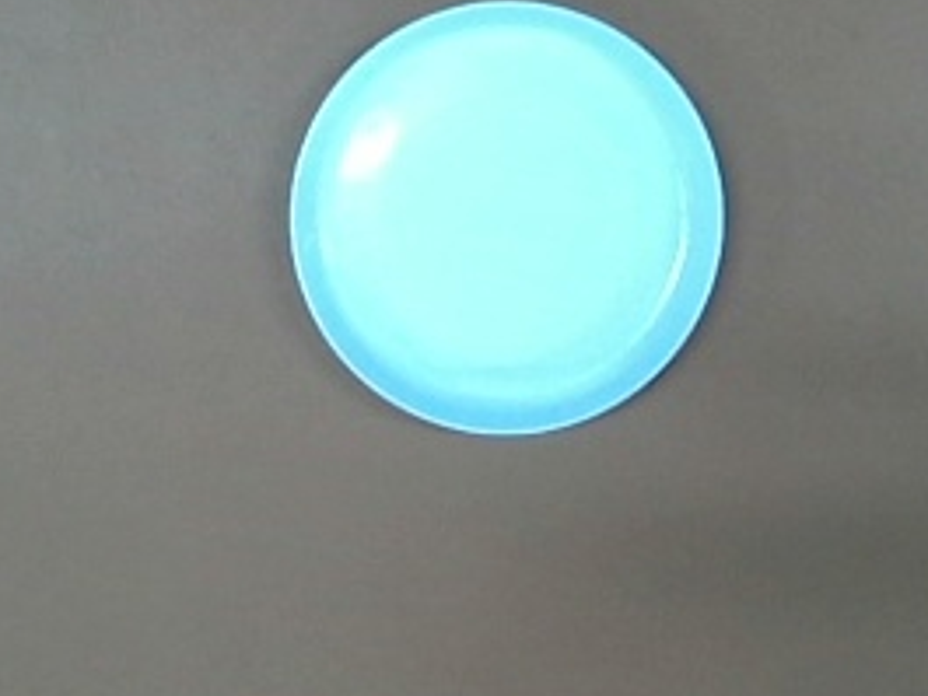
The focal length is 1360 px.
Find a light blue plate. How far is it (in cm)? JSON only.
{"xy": [506, 194], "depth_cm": 59.4}
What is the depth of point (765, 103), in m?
0.59
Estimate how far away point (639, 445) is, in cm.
61.0
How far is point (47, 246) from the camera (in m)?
0.61
